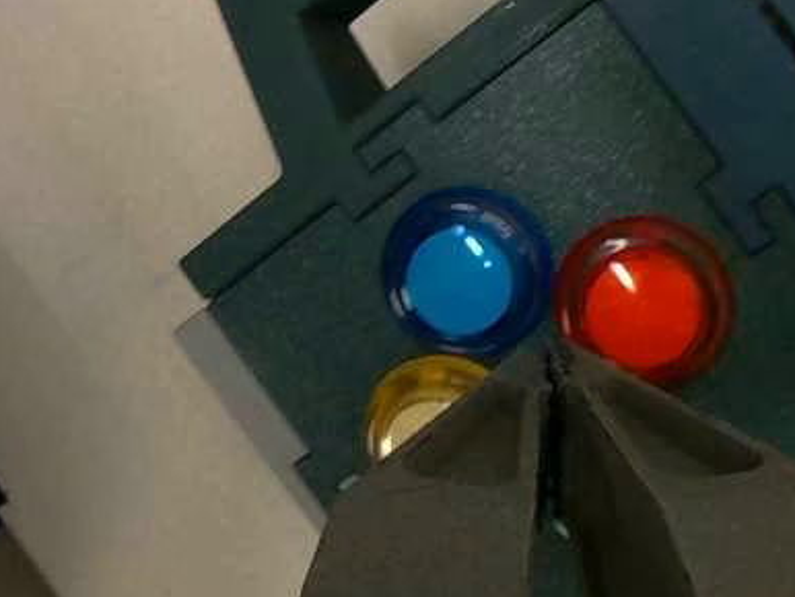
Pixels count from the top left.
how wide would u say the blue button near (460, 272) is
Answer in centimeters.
about 2.0 centimeters

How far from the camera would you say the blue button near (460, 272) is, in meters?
about 0.162 meters

